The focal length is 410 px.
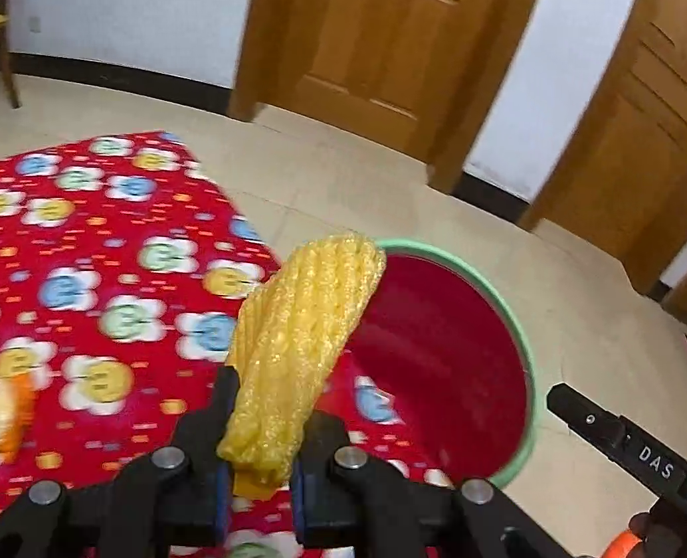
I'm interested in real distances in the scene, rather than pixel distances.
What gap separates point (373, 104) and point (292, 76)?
1.223ft

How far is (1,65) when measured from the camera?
3.373 feet

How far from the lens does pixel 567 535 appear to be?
76.8cm

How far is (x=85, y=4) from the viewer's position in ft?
3.974

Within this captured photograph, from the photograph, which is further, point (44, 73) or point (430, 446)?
point (44, 73)

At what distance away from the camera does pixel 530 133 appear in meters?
1.416

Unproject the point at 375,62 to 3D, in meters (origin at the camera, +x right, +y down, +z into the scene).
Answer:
(0.167, -0.896, 1.539)

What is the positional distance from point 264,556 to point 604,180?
2057 mm

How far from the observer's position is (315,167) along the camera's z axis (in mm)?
1472

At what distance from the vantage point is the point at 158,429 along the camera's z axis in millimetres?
181

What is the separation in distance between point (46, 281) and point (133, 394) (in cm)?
10.3

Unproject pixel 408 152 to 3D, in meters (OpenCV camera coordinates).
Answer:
(0.307, -0.565, 1.780)

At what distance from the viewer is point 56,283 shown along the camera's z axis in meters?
0.213

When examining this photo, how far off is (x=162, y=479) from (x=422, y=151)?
184.9cm

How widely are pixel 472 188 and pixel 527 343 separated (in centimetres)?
137.3

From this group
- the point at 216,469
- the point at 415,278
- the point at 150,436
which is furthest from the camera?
the point at 415,278

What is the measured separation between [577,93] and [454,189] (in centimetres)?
66.9

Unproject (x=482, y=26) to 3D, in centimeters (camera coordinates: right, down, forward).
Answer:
(60.7, -98.7, 135.1)

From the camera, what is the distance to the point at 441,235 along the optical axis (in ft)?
4.684

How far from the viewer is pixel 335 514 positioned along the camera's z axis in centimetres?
6.5

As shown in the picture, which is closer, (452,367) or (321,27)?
(452,367)

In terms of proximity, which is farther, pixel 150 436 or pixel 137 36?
pixel 137 36

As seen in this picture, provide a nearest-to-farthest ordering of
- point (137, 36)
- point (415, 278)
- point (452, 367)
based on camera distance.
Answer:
point (415, 278) → point (452, 367) → point (137, 36)
